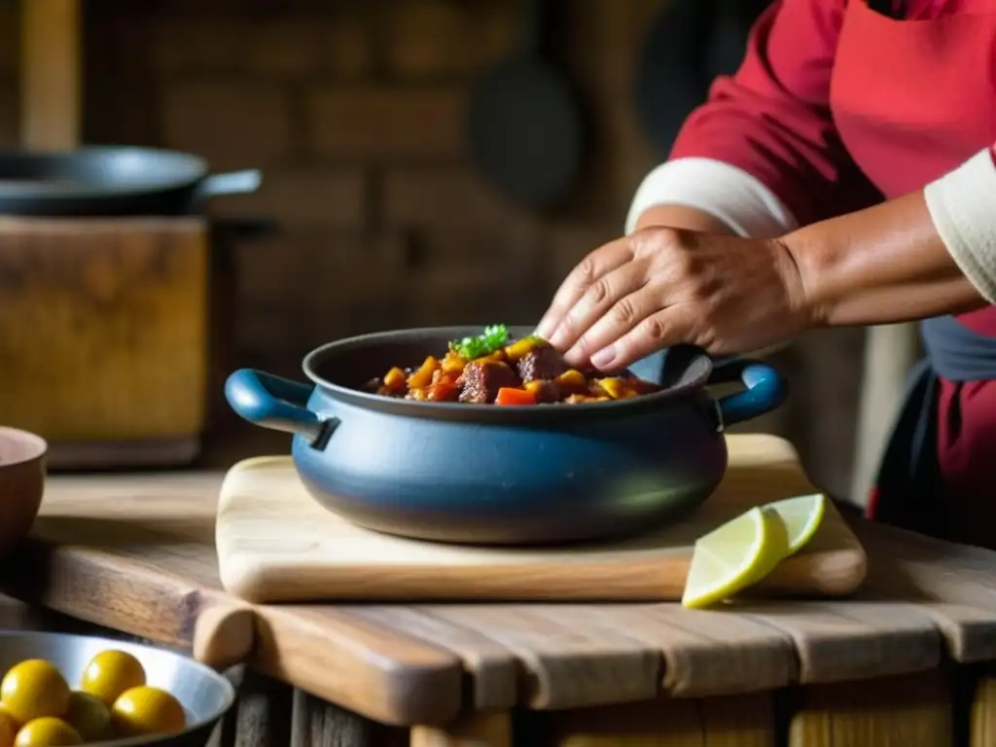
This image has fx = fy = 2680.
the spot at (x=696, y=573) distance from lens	1.49 meters
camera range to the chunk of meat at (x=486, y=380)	1.56 meters
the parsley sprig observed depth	1.60 meters
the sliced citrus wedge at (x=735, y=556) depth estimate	1.48 meters
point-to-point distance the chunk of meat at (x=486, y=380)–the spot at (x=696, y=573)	0.17 meters
